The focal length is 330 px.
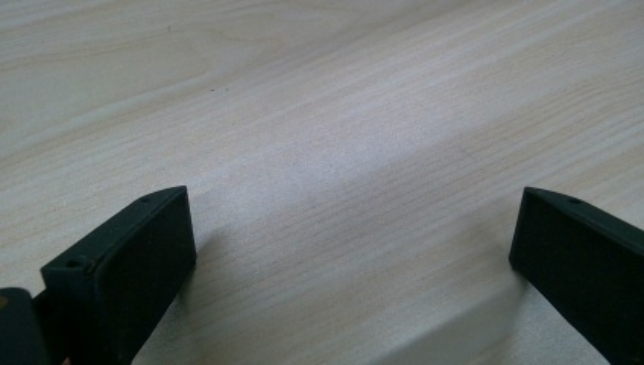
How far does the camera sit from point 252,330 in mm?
94

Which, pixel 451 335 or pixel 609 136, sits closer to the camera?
pixel 451 335

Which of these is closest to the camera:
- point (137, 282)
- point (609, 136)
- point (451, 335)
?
point (137, 282)

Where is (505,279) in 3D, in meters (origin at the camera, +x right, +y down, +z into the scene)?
(0.055, 0.029, 0.099)

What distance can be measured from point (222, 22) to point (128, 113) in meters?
0.057

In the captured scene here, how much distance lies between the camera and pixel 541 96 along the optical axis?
0.127 metres

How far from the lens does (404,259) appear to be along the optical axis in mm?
102

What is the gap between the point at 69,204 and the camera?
11.1 centimetres

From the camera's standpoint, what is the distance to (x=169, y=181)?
113mm

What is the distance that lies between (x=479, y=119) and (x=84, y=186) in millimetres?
143

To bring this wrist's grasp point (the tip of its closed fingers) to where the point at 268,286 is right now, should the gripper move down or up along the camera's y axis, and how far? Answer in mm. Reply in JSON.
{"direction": "down", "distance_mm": 24}

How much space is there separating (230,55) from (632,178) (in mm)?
155

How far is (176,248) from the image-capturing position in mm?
81

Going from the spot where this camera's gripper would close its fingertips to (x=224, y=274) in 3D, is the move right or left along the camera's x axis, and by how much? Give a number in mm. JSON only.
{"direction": "left", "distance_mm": 40}

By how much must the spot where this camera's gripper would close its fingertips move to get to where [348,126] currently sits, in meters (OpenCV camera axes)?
(0.000, -0.028, 0.008)

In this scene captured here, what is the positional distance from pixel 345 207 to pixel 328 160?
0.72 inches

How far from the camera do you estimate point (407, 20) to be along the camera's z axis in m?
0.144

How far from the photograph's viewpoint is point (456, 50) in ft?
0.449

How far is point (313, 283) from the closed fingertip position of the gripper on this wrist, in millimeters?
30

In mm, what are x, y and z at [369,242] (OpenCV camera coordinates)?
(15, 19, 104)

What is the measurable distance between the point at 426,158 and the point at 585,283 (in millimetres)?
61

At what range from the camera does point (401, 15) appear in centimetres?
14.6

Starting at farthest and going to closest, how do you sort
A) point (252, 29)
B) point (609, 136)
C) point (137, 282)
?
point (252, 29) > point (609, 136) > point (137, 282)

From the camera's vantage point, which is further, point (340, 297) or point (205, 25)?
point (205, 25)

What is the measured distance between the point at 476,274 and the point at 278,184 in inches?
2.70

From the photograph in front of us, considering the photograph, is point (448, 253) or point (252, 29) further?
point (252, 29)

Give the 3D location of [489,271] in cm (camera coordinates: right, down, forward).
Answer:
(5.1, 2.7, 10.0)
